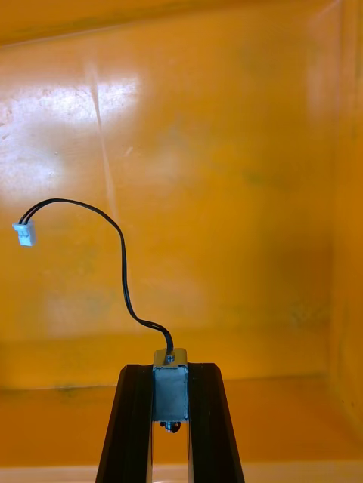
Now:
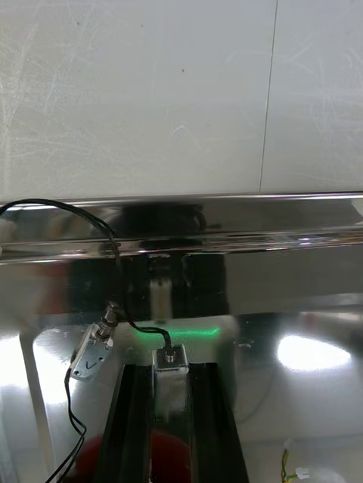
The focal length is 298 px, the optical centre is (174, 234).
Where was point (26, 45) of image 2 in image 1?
out of view
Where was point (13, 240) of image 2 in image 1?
out of view
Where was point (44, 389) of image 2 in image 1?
out of view
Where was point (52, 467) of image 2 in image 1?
out of view
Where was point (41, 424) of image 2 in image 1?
out of view
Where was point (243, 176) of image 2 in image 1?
out of view
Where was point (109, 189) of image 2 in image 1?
out of view
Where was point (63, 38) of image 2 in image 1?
out of view
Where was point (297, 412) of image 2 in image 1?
out of view
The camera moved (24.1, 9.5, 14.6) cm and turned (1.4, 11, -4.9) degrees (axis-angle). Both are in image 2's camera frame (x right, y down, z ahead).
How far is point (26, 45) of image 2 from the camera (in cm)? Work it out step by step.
Match in image 1: out of view, so can't triangulate
Estimated depth ≈ 9.6 cm
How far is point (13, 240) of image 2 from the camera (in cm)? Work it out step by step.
Match in image 1: out of view, so can't triangulate
Estimated depth ≈ 11.3 cm
